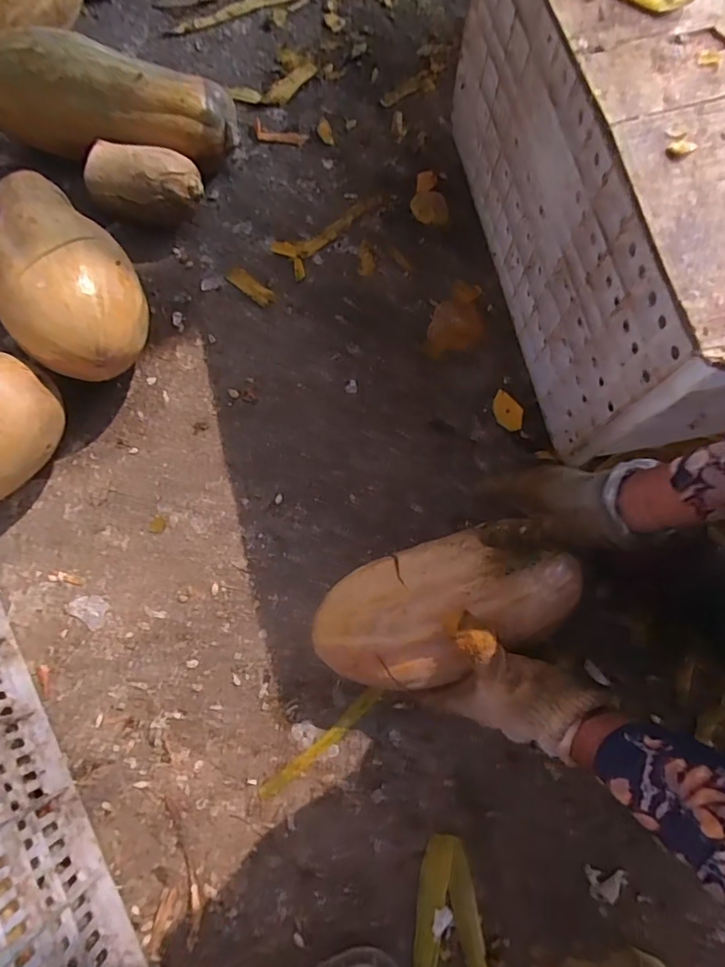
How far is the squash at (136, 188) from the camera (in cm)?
62.0
